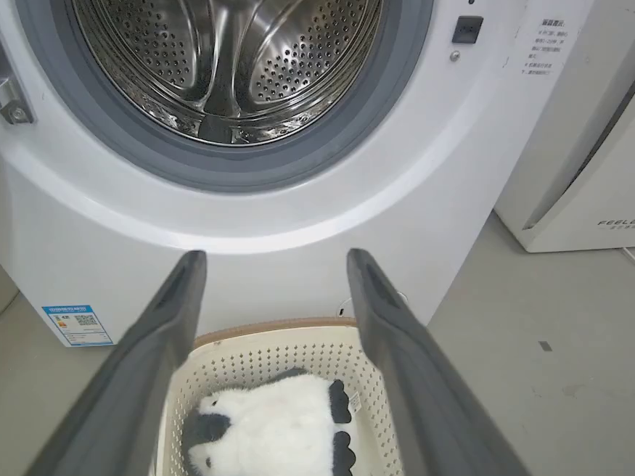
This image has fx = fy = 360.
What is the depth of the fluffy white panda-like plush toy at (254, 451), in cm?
42.8
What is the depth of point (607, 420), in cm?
52.7
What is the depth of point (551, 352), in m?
0.615
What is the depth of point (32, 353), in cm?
60.5
